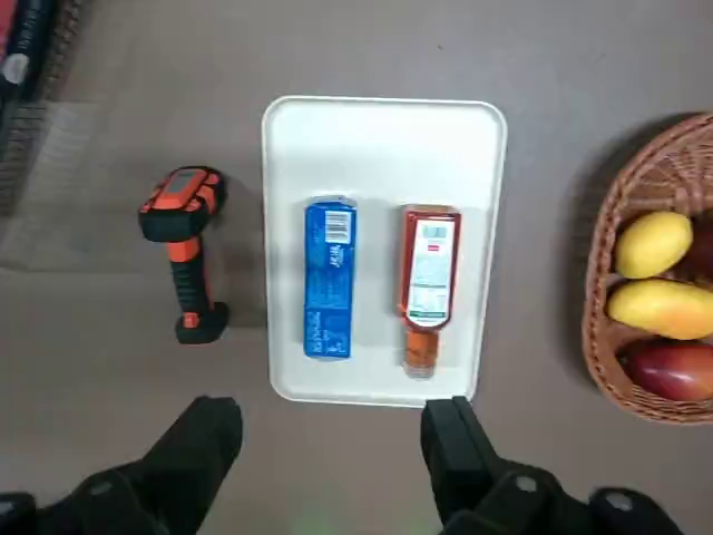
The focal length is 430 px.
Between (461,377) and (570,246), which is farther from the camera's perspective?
(461,377)

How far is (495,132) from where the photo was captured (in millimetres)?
468

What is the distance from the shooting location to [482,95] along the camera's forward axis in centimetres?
45.9

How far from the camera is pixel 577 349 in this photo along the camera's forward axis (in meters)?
0.538

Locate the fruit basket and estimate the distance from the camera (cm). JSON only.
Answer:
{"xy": [656, 292], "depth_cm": 46.0}

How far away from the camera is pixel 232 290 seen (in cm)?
54.2

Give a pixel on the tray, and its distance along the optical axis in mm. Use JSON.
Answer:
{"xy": [383, 129], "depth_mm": 474}

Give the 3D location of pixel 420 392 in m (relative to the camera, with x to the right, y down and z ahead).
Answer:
(0.080, 0.160, 0.570)

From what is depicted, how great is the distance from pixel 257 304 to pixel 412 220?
0.751ft

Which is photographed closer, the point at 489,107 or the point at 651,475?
the point at 489,107

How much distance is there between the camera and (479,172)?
1.579 ft

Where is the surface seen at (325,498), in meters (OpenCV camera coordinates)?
(-0.050, 0.333, 0.630)

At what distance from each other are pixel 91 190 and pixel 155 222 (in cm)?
15.6

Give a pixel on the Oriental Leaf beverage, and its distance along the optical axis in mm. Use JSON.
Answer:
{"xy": [427, 279], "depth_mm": 459}

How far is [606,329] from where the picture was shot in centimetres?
50.5

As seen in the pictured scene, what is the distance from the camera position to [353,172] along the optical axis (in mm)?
489

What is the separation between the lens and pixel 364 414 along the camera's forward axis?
1.915ft

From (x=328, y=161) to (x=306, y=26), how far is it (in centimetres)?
13.9

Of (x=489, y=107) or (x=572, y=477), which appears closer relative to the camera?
(x=489, y=107)

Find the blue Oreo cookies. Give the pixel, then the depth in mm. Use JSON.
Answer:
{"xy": [329, 279], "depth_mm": 469}

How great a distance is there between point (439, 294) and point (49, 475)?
647mm

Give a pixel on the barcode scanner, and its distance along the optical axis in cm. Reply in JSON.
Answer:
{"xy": [186, 255], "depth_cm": 45.3}
